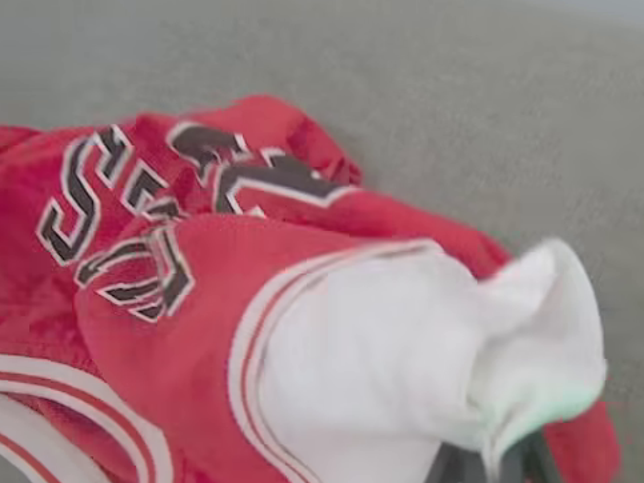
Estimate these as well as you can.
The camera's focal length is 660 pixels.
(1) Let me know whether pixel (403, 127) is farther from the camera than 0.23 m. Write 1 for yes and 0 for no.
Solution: 1
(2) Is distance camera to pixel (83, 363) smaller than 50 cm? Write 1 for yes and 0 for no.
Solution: 1
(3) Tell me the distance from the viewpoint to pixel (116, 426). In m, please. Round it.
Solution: About 0.24 m.
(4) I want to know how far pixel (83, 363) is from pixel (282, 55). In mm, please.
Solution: About 224 mm.
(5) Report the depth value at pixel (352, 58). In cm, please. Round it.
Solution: About 39 cm.
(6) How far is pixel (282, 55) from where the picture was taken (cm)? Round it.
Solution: About 41 cm.
